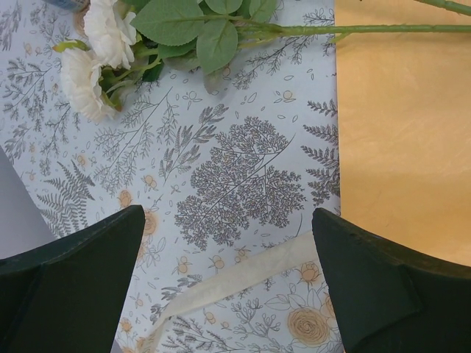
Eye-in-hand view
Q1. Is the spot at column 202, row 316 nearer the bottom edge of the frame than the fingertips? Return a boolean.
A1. true

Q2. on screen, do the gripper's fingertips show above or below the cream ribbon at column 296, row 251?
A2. above

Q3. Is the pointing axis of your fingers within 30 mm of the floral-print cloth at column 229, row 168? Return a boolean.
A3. false

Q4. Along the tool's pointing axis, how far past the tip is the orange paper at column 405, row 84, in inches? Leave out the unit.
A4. 4.2

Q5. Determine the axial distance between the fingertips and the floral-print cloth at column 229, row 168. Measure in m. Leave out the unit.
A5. 0.106

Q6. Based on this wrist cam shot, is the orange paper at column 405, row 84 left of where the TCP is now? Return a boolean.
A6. false

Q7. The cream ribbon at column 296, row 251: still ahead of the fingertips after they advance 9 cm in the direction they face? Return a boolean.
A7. false

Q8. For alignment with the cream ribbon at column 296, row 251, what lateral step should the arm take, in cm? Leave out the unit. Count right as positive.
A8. 6.4

